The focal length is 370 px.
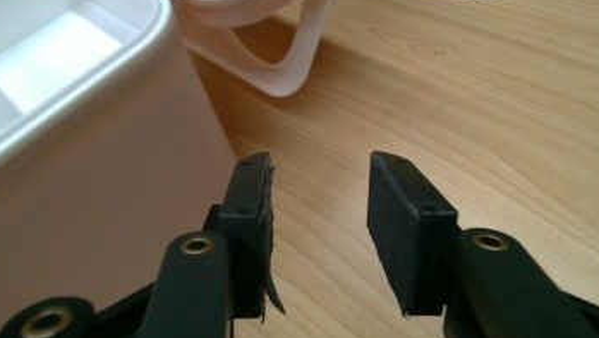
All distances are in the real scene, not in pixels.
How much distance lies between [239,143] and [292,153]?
0.041m

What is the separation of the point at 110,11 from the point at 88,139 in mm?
91

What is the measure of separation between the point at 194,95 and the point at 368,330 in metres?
0.141

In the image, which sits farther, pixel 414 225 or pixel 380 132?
pixel 380 132

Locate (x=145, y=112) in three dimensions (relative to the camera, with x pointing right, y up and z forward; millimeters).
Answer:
(-60, 22, 142)

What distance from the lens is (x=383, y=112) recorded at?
0.853 feet

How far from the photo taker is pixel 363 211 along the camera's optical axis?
223mm

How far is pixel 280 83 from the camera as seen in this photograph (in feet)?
0.791

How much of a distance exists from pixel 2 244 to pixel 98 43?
10.0 cm

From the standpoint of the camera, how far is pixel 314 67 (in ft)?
0.965

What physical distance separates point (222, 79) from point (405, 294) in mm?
259

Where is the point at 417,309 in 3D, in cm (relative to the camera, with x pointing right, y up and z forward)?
(2.4, -2.9, 7.9)

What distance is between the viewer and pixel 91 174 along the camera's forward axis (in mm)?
139

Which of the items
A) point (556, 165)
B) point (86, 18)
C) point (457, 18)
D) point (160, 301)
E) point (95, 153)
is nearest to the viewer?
point (160, 301)

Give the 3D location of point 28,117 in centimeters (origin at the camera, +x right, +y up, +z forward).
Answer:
(-8.4, 1.6, 11.2)

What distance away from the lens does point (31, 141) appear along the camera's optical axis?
0.370 feet

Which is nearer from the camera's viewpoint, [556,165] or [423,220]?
[423,220]

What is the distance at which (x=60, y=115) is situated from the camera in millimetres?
116

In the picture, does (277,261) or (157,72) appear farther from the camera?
(277,261)

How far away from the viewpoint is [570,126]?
0.232 metres

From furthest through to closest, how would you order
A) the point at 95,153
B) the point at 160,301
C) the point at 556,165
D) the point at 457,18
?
the point at 457,18
the point at 556,165
the point at 95,153
the point at 160,301

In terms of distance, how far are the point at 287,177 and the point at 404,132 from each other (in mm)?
83

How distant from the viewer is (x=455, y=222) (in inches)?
2.90
